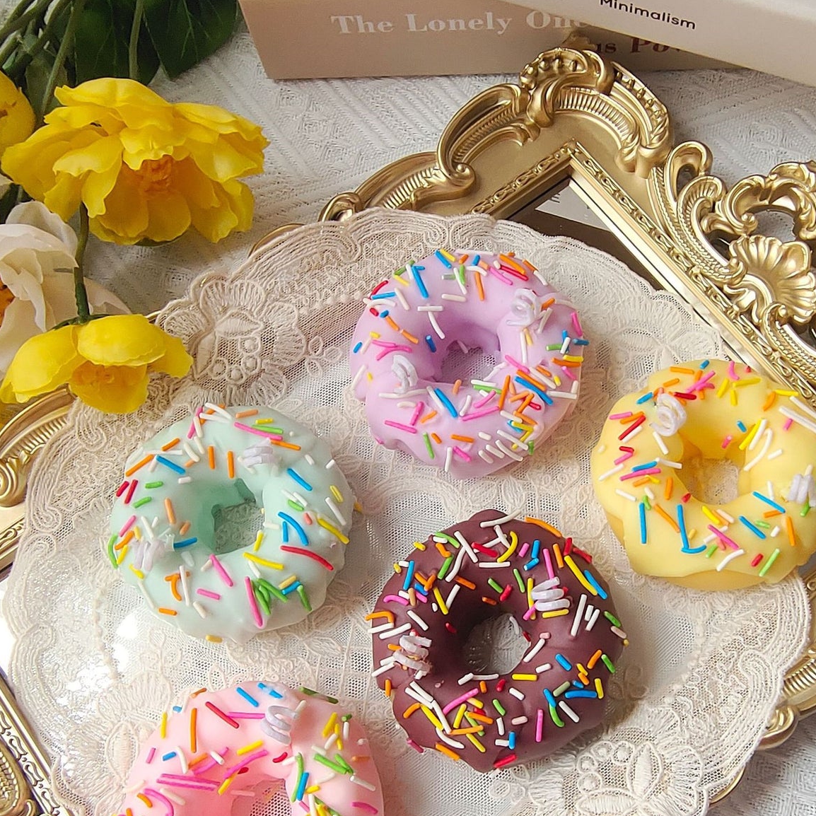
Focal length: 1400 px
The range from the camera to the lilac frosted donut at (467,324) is 42.2 cm.
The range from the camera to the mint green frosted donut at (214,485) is 40.6 cm.
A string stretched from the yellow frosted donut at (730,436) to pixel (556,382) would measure 5.3 cm.
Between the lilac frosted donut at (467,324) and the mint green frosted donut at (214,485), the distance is 8.9 cm.
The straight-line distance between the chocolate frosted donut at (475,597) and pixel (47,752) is 12.9 cm.
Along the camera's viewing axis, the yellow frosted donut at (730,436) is 40.3 cm out.
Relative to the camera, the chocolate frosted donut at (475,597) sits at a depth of 39.4 cm.
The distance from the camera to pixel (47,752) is 39.5 cm.
